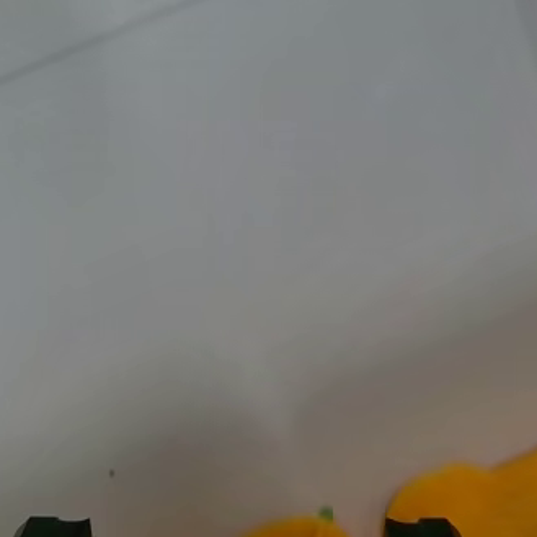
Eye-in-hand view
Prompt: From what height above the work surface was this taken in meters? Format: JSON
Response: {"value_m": 0.222}

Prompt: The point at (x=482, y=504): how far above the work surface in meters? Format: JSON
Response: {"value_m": 0.021}

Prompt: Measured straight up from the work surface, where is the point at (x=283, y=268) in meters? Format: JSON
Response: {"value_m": 0.000}

